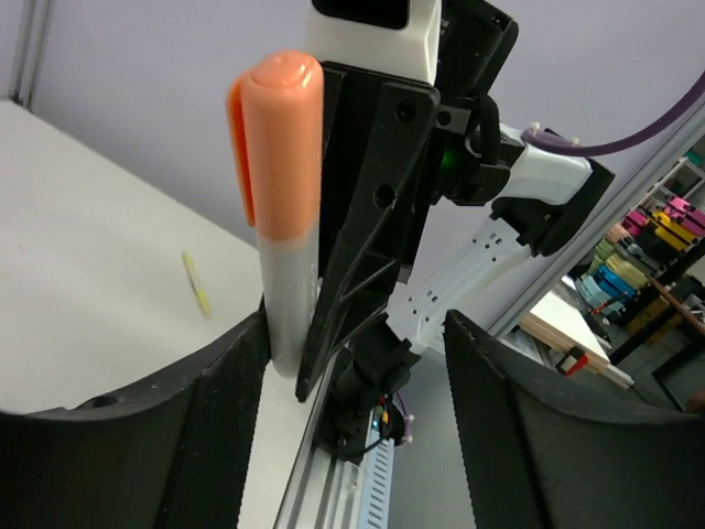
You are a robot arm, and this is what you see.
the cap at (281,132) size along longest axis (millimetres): 43
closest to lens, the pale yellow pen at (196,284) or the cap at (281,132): cap
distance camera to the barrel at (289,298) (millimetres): 130
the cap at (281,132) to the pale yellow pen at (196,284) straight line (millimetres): 613
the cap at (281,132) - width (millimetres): 20
